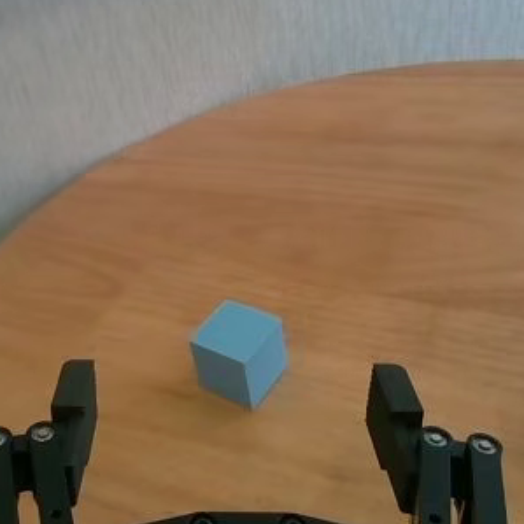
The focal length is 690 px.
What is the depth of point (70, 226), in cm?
46.3
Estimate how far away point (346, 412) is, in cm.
29.3
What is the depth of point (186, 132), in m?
0.55
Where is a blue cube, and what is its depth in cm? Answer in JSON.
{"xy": [239, 351], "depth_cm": 29.3}
